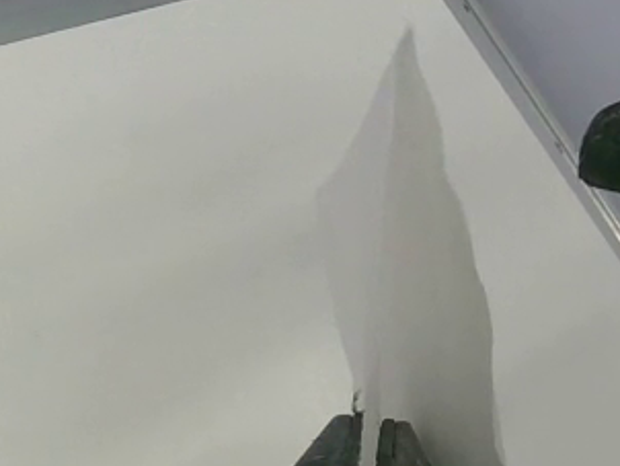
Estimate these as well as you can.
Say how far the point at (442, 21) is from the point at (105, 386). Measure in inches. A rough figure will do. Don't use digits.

Seventeen inches

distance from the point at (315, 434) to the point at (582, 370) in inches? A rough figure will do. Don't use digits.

Nine inches

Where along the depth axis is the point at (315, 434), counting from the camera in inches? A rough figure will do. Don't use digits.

Twenty inches

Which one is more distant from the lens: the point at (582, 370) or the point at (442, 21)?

The point at (442, 21)

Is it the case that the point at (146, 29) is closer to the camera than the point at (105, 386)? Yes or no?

No

